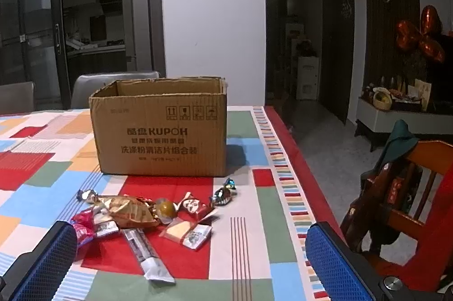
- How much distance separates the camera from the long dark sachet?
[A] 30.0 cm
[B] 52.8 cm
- [A] 30.0 cm
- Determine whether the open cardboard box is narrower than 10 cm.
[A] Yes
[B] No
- [B] No
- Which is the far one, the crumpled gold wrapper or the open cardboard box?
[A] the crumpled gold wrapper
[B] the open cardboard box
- [B] the open cardboard box
